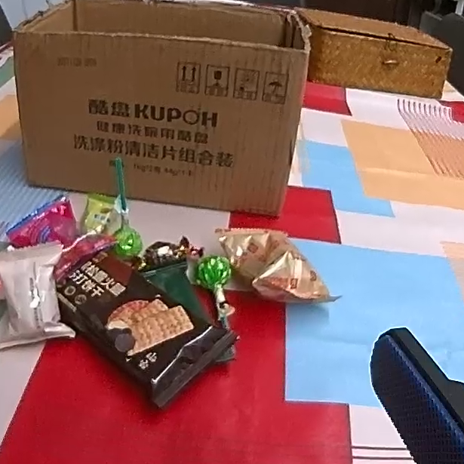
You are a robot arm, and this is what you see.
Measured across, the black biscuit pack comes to 5.4cm.
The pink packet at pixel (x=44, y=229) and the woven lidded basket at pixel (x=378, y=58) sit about 59.0cm from each other.
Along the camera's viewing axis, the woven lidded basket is 67.2cm out.
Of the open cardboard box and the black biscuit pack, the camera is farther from the open cardboard box.
